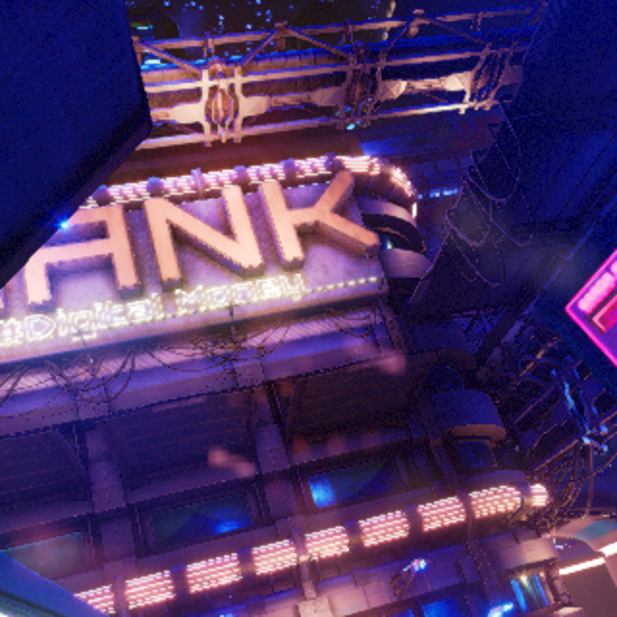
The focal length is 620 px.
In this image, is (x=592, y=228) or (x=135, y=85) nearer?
(x=135, y=85)

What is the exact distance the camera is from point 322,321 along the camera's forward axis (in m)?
21.3

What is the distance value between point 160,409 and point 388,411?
7.68 metres

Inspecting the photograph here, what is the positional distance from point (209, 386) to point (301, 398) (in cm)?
462

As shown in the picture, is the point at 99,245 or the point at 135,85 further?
the point at 99,245

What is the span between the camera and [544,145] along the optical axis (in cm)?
1585

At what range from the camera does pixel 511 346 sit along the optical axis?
24.7 metres

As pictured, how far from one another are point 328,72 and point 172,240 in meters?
7.80

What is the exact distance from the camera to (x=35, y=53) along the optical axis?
4.16 m

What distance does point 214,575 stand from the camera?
15688mm

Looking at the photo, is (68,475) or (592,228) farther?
(592,228)

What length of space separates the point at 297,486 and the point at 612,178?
12.2 metres

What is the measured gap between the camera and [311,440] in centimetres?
1880

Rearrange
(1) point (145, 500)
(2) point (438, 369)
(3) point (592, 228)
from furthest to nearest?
1. (2) point (438, 369)
2. (3) point (592, 228)
3. (1) point (145, 500)

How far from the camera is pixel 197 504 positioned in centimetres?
1823

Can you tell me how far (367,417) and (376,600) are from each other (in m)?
5.53

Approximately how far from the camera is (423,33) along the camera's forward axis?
285 feet

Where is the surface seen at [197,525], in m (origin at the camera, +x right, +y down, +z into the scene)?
(-3.39, 6.65, 17.88)

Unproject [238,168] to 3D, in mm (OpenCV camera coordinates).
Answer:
(-2602, -4863, 23713)

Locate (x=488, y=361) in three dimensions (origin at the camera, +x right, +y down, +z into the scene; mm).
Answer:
(7282, 2310, 25189)

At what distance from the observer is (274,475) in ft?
60.4

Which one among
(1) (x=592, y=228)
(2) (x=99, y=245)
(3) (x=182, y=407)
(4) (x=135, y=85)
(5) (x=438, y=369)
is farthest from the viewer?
(5) (x=438, y=369)

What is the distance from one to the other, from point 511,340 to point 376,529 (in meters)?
10.6
